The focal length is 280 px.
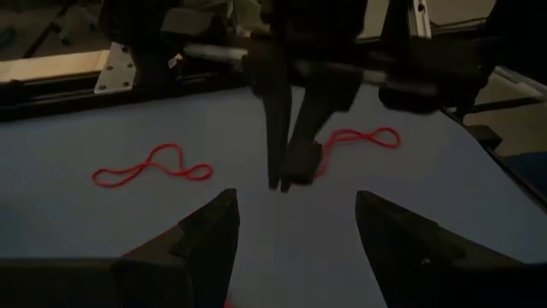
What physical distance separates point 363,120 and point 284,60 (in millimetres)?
224

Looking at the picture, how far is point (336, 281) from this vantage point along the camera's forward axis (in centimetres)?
21.9

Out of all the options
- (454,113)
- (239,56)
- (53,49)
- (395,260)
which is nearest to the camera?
(395,260)

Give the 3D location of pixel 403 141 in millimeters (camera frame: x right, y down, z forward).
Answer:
(153, -18, 330)

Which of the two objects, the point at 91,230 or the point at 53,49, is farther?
the point at 53,49

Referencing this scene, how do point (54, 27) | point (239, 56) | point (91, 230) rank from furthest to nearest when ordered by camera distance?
point (54, 27) → point (91, 230) → point (239, 56)

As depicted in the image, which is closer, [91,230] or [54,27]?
[91,230]

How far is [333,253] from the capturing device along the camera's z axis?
235 millimetres

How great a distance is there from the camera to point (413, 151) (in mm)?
318

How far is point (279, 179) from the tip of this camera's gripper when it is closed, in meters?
0.06

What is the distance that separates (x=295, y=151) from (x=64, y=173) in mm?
277

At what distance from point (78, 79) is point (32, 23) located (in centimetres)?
324.8

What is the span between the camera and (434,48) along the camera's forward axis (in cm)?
14.9

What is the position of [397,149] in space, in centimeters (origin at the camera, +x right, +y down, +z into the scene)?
(14.1, -0.9, 32.1)

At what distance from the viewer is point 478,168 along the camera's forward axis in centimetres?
29.9

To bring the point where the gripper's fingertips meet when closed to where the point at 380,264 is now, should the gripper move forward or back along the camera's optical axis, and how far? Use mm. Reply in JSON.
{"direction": "back", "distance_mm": 22}

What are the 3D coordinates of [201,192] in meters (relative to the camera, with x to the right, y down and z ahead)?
(-0.075, 0.036, 0.280)

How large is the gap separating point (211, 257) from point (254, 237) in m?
0.18

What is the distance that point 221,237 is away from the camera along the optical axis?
0.261 feet

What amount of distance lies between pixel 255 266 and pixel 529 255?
0.23m

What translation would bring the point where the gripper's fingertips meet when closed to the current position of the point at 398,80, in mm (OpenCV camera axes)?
(66, -66, 61)

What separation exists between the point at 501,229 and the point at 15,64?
71.1cm

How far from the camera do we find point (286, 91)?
16.8cm

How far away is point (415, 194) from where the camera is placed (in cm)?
27.6

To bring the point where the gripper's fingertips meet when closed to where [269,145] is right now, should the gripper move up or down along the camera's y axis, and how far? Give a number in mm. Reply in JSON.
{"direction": "up", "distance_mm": 26}

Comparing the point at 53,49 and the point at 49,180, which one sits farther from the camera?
the point at 53,49

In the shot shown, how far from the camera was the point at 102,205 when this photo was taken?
0.885ft
